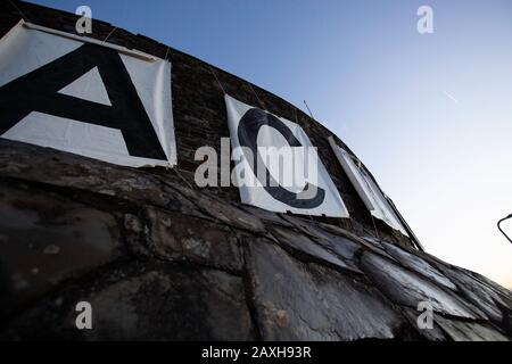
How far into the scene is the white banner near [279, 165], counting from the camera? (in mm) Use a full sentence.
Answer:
The white banner near [279, 165] is at a depth of 4016 mm.
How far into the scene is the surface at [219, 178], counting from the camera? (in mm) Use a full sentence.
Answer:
The surface at [219, 178] is at a depth of 3657 mm.
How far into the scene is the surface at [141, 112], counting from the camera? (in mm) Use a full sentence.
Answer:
The surface at [141, 112] is at a depth of 3328 mm.
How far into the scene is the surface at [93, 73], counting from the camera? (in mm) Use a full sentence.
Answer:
The surface at [93, 73] is at a depth of 3383 mm.
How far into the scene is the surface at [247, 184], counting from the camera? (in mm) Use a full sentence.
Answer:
The surface at [247, 184] is at a depth of 3376 mm.
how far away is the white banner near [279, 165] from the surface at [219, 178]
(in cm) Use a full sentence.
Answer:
As the crow flies, the surface at [219, 178] to the white banner near [279, 165] is 78.4 cm.
